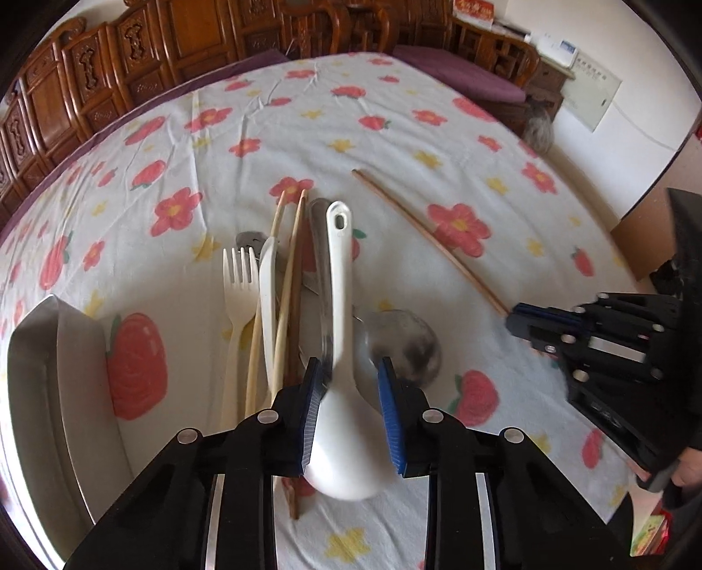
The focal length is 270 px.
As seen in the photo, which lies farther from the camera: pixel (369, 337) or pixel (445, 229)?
Pixel (445, 229).
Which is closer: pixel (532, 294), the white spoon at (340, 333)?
The white spoon at (340, 333).
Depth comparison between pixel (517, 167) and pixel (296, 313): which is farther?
Pixel (517, 167).
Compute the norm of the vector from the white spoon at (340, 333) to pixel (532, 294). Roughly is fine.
Approx. 0.15 m.
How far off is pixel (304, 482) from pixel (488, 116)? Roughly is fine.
Approx. 0.47 m.
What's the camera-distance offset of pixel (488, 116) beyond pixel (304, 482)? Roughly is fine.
Approx. 0.17 m.
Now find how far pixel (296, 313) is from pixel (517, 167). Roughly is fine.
Approx. 0.29 m.
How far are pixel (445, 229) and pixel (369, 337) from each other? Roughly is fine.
Approx. 0.11 m.
